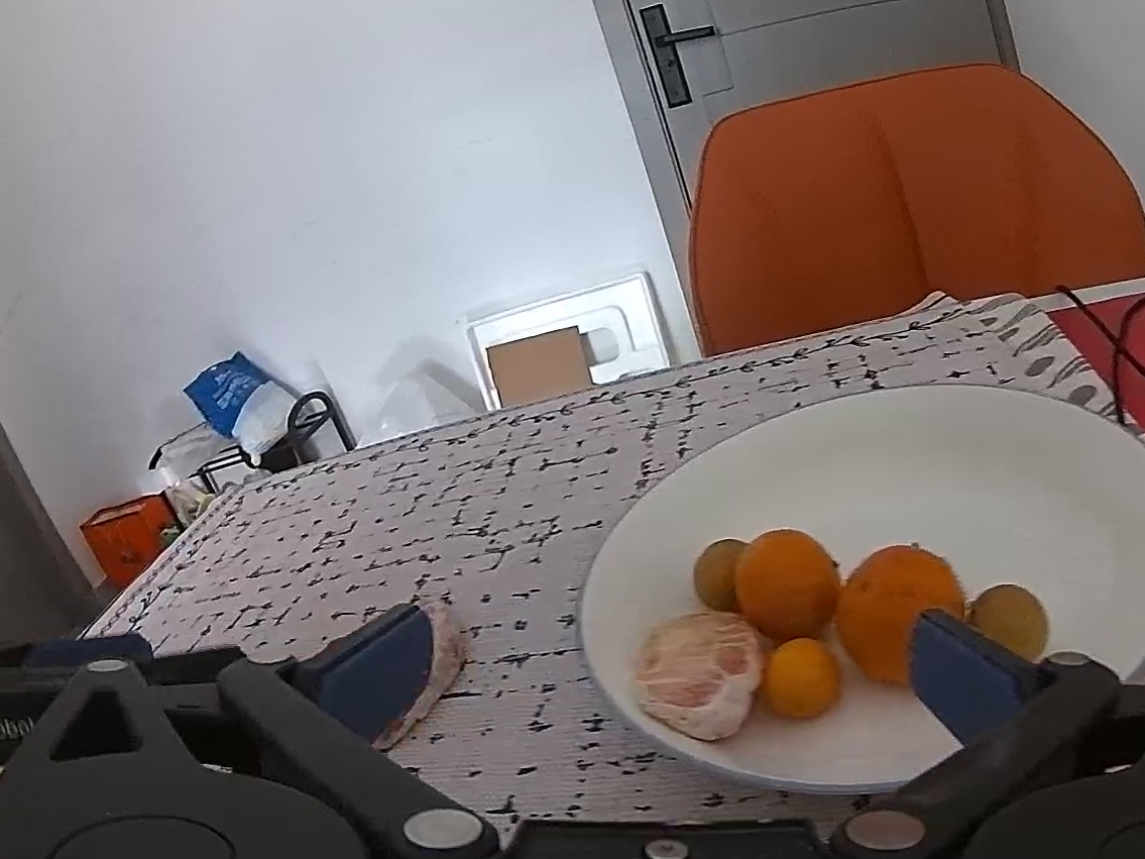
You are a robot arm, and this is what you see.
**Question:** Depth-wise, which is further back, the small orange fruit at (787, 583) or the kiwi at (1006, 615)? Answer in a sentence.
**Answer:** Between the small orange fruit at (787, 583) and the kiwi at (1006, 615), the object deeper in the scene is the small orange fruit.

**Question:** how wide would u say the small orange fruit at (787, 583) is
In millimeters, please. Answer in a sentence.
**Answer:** To grasp the small orange fruit at (787, 583), the gripper must open about 38 mm.

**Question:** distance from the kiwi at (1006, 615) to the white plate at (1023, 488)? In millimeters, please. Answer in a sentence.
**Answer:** Measured in 3D, the distance from the kiwi at (1006, 615) to the white plate at (1023, 488) is 86 mm.

